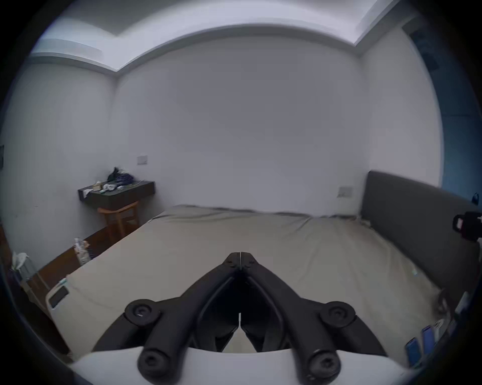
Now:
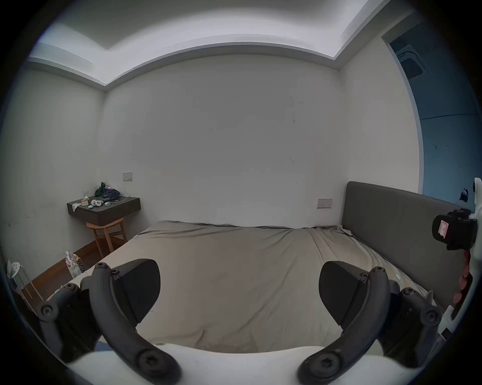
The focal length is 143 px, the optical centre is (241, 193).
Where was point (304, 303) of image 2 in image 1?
[329, 293]
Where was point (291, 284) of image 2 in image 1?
[315, 273]
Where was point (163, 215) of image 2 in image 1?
[178, 200]
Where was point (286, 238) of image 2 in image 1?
[306, 226]
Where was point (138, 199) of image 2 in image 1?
[152, 183]
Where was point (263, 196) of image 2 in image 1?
[284, 181]
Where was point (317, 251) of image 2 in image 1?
[338, 241]
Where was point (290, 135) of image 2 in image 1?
[312, 119]
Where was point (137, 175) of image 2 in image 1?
[152, 159]
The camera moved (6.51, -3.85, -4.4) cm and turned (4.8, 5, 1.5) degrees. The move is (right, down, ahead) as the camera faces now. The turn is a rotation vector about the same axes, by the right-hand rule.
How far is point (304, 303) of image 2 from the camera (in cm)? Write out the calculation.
In image 1: (329, 293)
Lens distortion: too large to triangulate
Estimated depth ≈ 46.3 cm
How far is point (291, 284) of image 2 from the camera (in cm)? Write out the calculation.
In image 1: (315, 273)
Lens distortion: too large to triangulate
Estimated depth ≈ 59.9 cm
